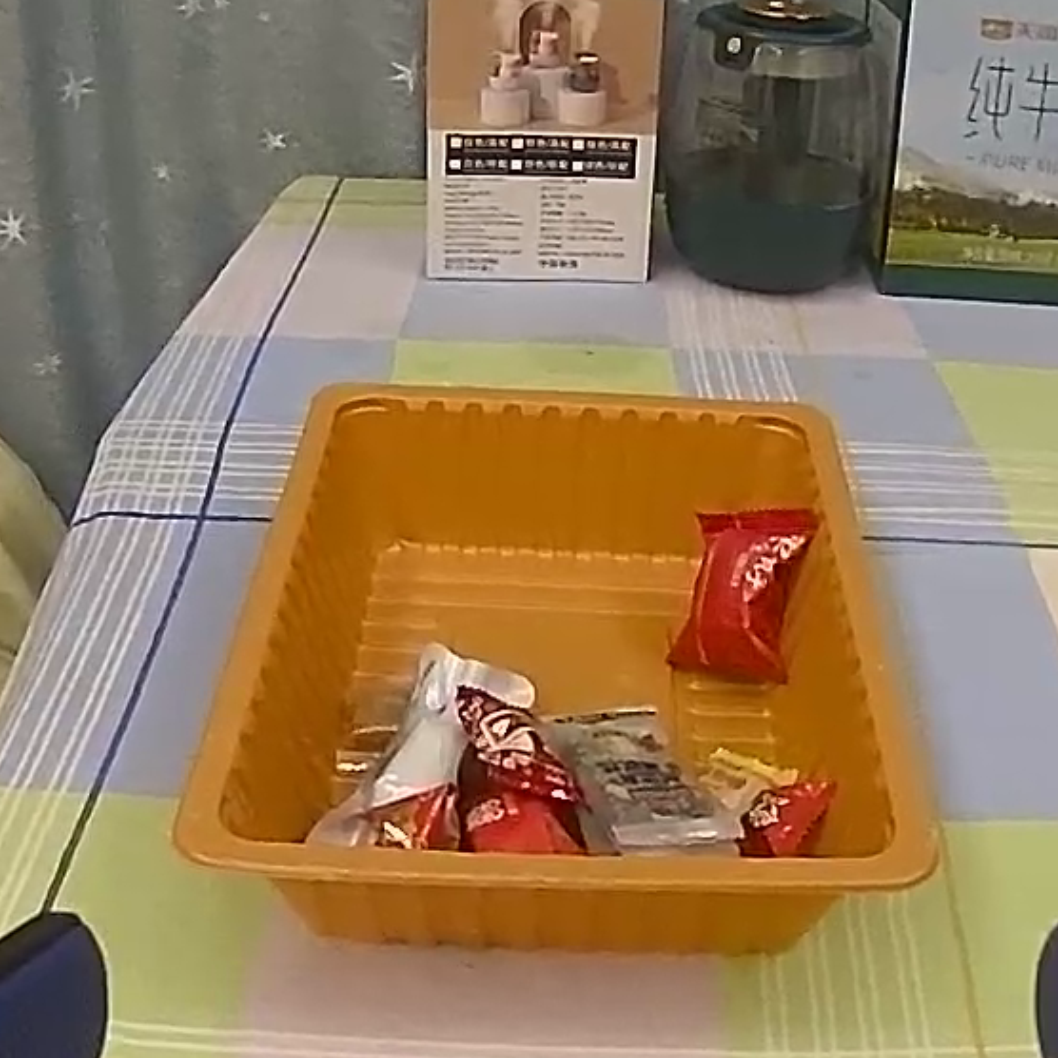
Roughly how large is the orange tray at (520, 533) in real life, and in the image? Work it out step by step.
True span ≈ 21.5 cm
Opposite edges: (226, 658), (898, 685)
Span in the image = √((898 - 226)² + (685 - 658)²) = 673 px
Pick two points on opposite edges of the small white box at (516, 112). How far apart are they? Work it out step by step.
True span ≈ 13.2 cm
Opposite edges: (427, 110), (659, 116)
Span in the image = √((659 - 427)² + (116 - 110)²) = 232 px
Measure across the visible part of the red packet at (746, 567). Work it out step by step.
True span ≈ 6.3 cm
Opposite edges: (725, 674), (758, 510)
Span in the image = √((758 - 725)² + (674 - 510)²) = 167 px
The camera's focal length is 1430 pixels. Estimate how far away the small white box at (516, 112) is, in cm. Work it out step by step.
Distance = focal length · true span / span in the image = 1430 · 13.2 / 232 = 81.4 cm
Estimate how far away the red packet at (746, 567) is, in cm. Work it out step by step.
Distance = focal length · true span / span in the image = 1430 · 6.3 / 167 = 53.9 cm
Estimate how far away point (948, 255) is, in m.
0.82
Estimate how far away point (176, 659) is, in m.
0.54
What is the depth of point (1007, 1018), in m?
0.41
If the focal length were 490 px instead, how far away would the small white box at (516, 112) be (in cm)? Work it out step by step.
Distance = focal length · true span / span in the image = 490 · 13.2 / 232 = 27.9 cm
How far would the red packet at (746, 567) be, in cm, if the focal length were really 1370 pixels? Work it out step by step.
Distance = focal length · true span / span in the image = 1370 · 6.3 / 167 = 51.7 cm
